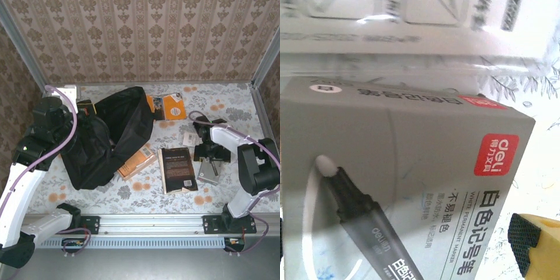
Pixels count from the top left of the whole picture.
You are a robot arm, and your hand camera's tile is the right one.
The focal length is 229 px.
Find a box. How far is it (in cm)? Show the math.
Position in the image: (404, 169)
Edge pixels: (282, 178), (513, 178)
Size in the image = 513 - 282 = 231 px
True size ≈ 7.7 cm
Distance from the camera = focal length * true size / size in the image = 229 * 7.7 / 231 = 7.6 cm
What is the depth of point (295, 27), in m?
0.077
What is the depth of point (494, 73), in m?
0.106
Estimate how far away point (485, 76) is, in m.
0.105
